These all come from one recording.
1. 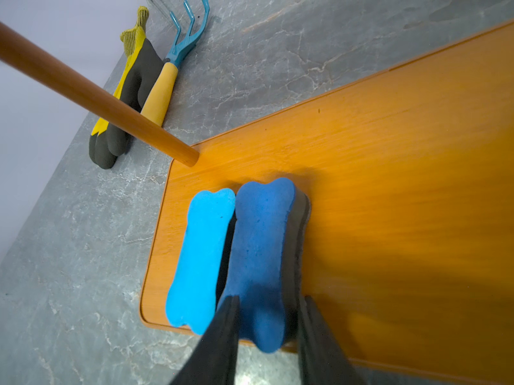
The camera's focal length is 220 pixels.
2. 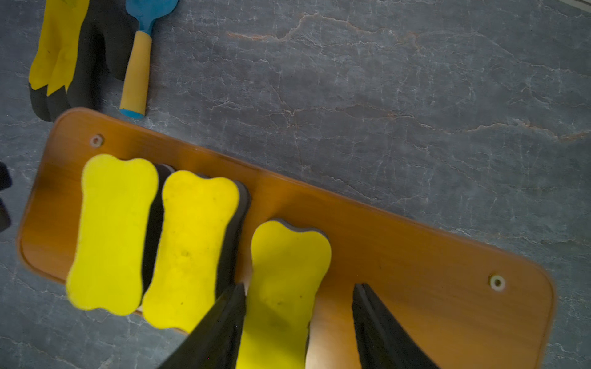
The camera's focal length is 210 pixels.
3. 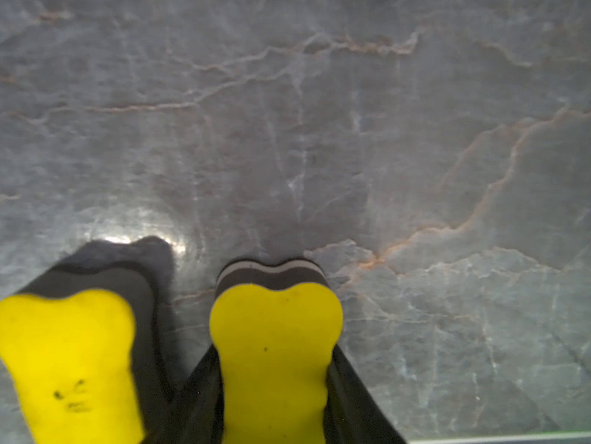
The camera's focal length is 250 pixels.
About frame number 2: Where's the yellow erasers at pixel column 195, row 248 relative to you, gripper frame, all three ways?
Move 0.049 metres left, 0.017 metres up and 0.011 metres forward.
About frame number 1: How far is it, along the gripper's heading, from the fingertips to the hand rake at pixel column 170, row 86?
About 0.228 metres.
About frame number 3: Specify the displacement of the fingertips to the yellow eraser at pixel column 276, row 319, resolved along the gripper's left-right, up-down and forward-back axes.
It needs 0.001 metres right, 0.029 metres up and 0.009 metres back.
